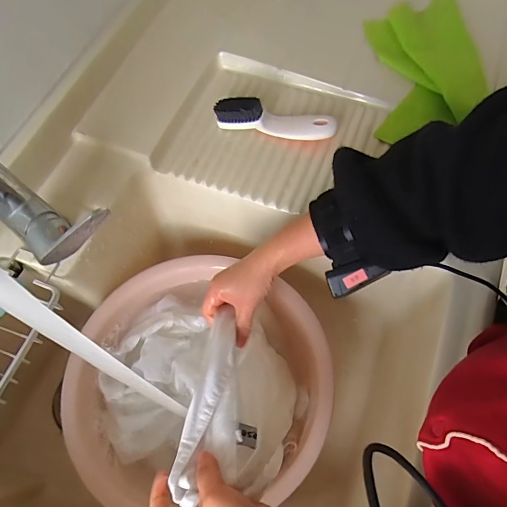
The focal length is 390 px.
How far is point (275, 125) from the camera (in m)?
0.520
